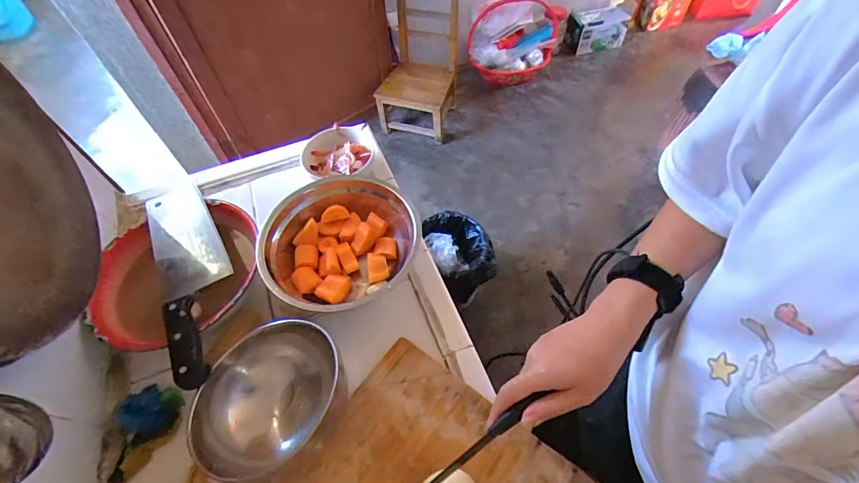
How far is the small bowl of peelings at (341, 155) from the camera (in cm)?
62.7
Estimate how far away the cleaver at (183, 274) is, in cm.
49.0
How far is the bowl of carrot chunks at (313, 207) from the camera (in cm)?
54.0
